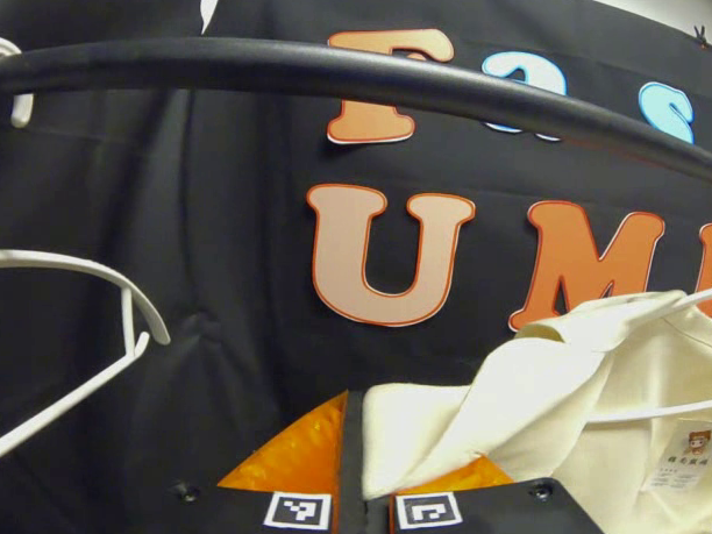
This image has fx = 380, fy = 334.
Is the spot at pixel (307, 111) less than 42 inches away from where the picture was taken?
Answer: Yes.
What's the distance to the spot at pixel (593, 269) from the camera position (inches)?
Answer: Approximately 25.2 inches.
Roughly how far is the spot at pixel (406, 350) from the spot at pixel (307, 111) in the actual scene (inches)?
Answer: Approximately 24.2 inches.
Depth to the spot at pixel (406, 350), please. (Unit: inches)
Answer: Approximately 29.9 inches.
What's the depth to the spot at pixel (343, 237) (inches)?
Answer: Approximately 29.1 inches.
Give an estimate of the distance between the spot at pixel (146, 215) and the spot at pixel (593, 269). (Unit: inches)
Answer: Approximately 33.9 inches.
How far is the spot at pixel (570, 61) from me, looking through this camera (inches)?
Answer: Approximately 25.9 inches.
